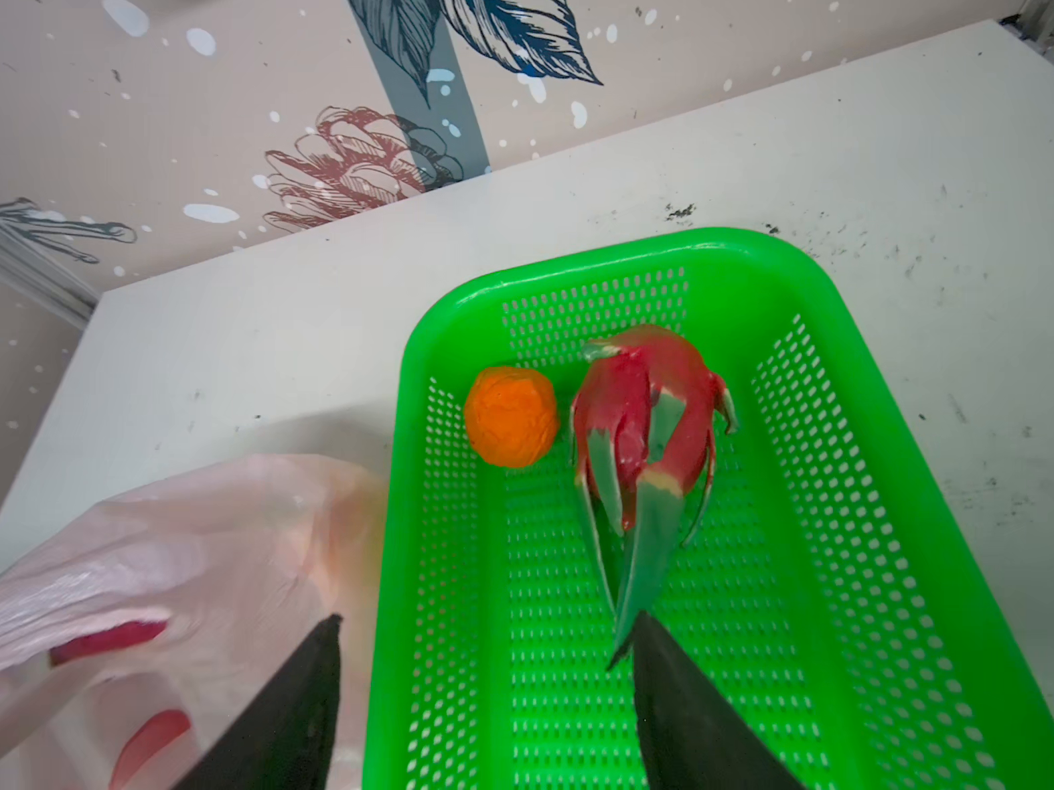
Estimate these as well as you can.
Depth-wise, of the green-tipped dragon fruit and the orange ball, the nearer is the green-tipped dragon fruit.
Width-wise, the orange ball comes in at 0.06 metres.
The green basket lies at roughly 0.25 metres from the camera.
